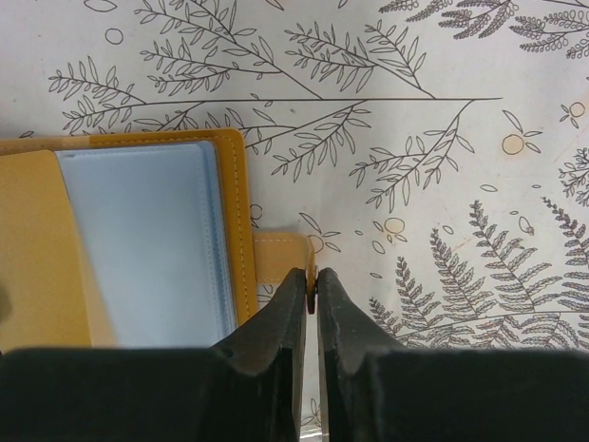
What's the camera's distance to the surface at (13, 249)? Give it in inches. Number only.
5.7
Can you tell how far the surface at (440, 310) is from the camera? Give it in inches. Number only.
6.8
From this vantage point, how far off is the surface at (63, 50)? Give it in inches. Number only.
6.1
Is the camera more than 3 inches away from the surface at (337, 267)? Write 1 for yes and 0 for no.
1
